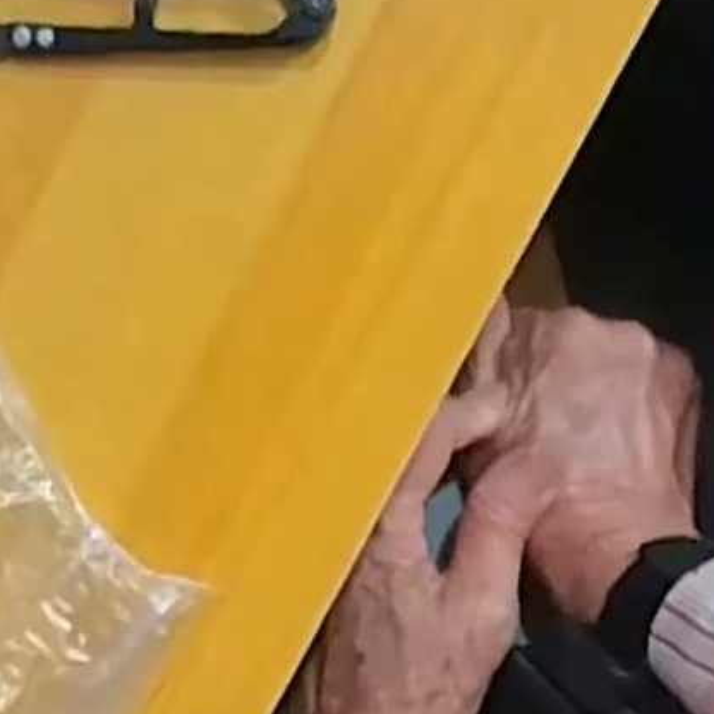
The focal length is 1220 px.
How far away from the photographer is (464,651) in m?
0.337

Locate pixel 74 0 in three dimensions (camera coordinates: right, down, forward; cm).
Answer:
(-6.0, -7.5, 26.7)

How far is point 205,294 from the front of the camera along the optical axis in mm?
275

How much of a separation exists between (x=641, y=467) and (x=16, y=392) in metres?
0.193

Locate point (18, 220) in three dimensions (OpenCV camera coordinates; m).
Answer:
(-0.073, -0.029, 0.269)

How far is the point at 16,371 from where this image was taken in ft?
0.884

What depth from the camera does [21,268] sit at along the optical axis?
0.884 ft

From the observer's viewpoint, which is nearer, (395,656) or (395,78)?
(395,78)

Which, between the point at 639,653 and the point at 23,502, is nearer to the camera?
the point at 23,502

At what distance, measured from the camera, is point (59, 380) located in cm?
27.2

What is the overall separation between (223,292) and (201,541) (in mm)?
57

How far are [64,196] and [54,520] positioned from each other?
0.235 ft

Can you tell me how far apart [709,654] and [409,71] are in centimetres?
16.0

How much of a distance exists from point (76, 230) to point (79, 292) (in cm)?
1.3

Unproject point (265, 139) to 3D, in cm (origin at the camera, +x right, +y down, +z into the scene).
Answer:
(-2.0, -4.7, 27.2)

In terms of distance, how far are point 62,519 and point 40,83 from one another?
0.311 ft

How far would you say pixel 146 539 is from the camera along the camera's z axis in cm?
27.5

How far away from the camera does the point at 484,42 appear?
0.269 metres

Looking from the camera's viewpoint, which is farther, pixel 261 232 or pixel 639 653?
pixel 639 653

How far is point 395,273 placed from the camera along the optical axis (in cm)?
27.6

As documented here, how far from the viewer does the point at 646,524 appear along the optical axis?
0.367 metres
